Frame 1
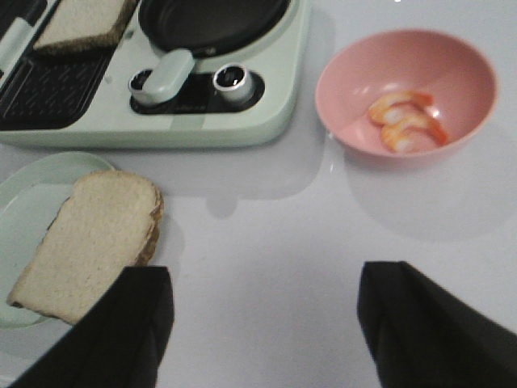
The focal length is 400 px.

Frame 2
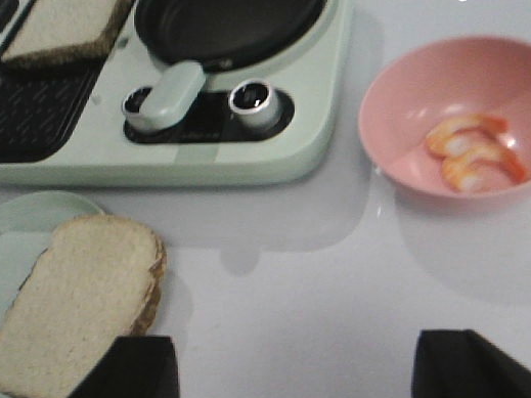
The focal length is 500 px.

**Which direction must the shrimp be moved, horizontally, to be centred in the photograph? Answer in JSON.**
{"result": "left"}

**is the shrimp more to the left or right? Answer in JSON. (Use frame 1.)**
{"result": "right"}

